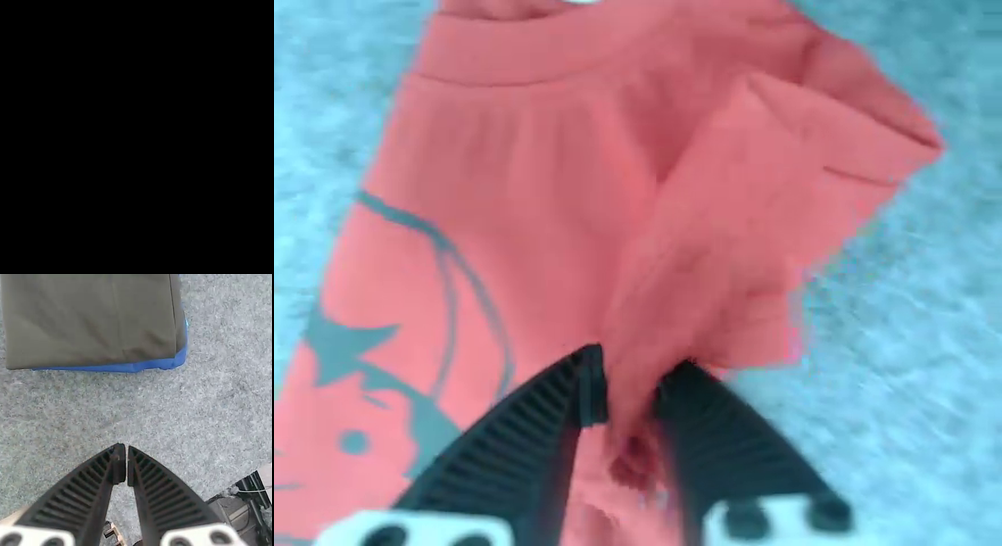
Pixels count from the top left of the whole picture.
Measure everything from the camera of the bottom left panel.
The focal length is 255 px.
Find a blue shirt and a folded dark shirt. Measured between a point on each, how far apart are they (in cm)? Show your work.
Blue shirt: pixel (128, 365), depth ≈ 24.0 cm
Folded dark shirt: pixel (90, 316), depth ≈ 21.1 cm
Offset in the image plane ≈ 4.6 cm
Depth offset = 24.0 - 21.1 = 2.9 cm
Straight-line distance = sqrt(offset in the image plane^2 + depth offset^2) = sqrt(4.6^2 + 2.9^2) = 5.4 cm
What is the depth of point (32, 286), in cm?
20.7
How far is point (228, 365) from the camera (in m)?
0.30
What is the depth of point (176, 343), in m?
0.21
